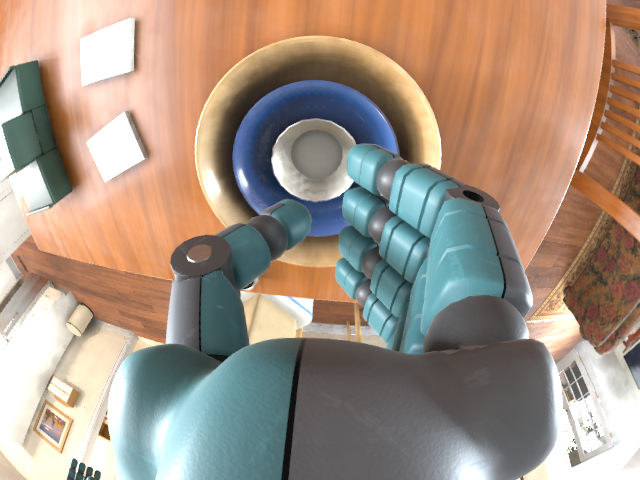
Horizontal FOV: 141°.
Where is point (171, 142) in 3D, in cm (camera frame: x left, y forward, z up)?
(16.2, 23.8, 10.6)

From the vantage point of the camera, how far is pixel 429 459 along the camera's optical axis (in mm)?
20

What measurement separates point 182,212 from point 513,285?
0.33m

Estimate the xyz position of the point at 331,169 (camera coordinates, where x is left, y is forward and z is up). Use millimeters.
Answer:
(-11, 239, 67)

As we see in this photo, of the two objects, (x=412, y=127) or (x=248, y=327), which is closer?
(x=412, y=127)

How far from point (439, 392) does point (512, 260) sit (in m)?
0.05

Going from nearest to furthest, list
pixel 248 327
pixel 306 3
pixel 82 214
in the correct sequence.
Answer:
pixel 306 3 < pixel 82 214 < pixel 248 327

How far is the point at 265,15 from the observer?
166 mm

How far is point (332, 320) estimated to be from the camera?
6.545 ft

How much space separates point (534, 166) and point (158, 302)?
258.0 centimetres

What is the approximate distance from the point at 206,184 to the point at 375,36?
199mm

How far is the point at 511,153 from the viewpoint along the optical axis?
0.23 metres

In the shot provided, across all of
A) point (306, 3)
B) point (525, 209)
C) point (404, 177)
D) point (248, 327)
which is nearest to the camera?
point (404, 177)

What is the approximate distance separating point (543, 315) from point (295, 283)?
10.075ft

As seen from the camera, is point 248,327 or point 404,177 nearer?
point 404,177

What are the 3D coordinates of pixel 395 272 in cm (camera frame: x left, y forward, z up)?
(-4.1, 13.7, -1.8)

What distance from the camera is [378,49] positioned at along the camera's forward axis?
0.602 feet

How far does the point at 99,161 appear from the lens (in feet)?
0.78

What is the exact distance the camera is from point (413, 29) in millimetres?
168

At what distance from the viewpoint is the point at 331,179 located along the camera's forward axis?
24.0 cm

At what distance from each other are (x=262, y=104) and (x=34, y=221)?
575mm

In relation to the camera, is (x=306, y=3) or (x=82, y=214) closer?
(x=306, y=3)

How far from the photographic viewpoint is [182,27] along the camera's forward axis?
16.6cm
